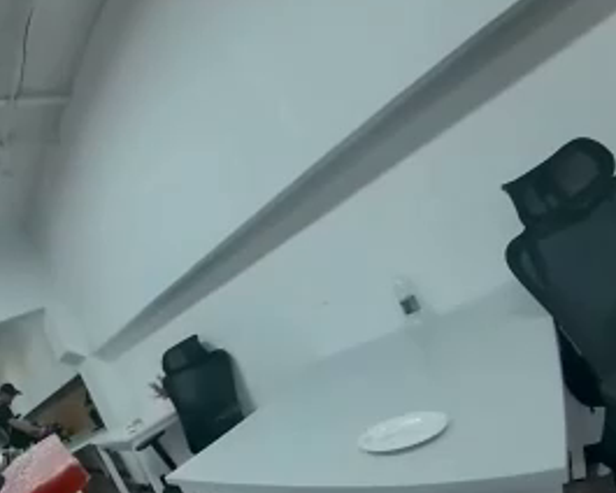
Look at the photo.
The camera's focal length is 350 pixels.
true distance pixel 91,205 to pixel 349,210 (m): 1.7
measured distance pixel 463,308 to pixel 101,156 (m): 2.1
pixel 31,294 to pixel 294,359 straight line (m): 2.5
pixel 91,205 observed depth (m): 2.1
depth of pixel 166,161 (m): 1.8
